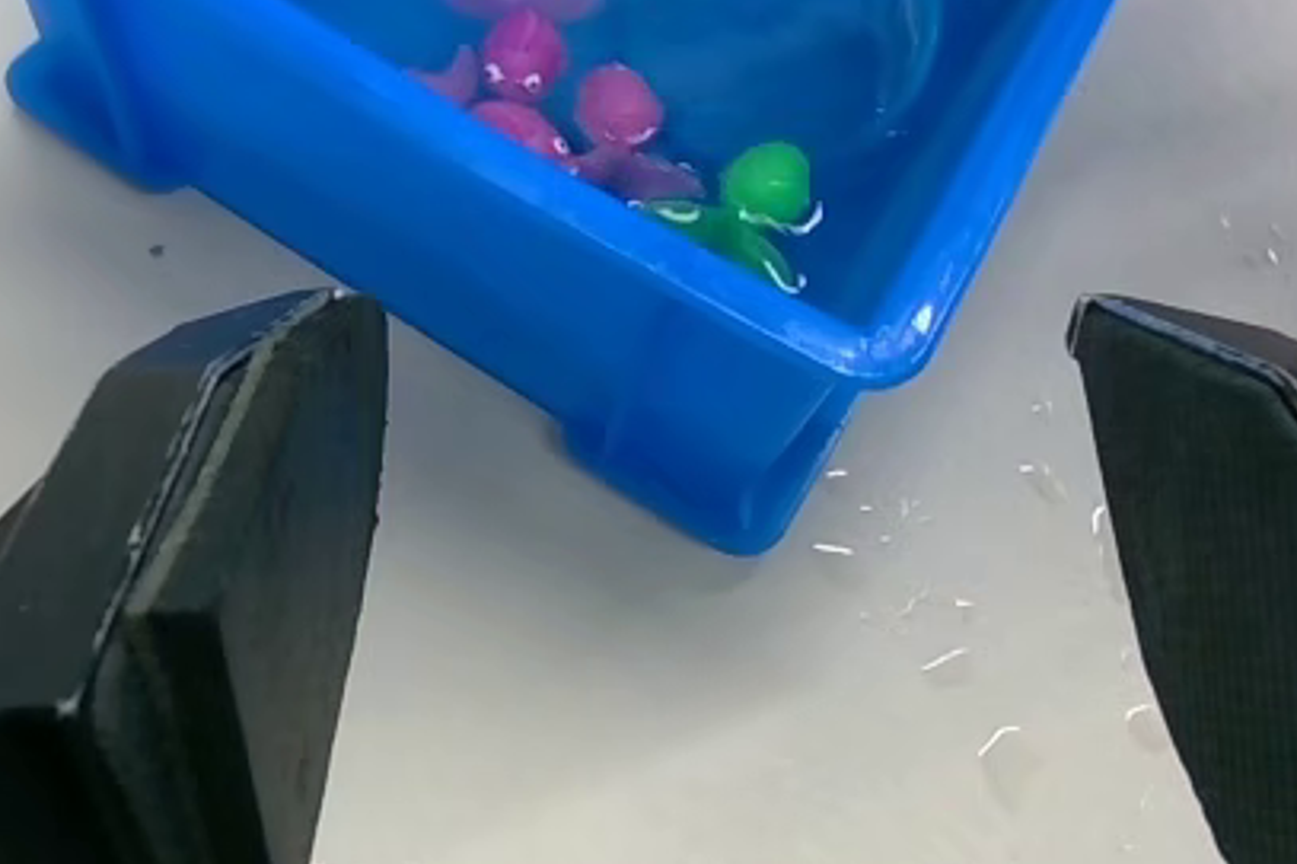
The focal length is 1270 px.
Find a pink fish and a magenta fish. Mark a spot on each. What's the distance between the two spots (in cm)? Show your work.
Pink fish: pixel (524, 49), depth ≈ 27.3 cm
Magenta fish: pixel (616, 113), depth ≈ 26.7 cm
Gap across the image ≈ 2.5 cm
Depth gap = 27.3 - 26.7 = 0.6 cm
Distance = sqrt(gap across the image^2 + depth gap^2) = sqrt(2.5^2 + 0.6^2) = 2.6 cm
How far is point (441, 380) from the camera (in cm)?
25.8
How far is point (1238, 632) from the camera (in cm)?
7.6
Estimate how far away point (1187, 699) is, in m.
0.084
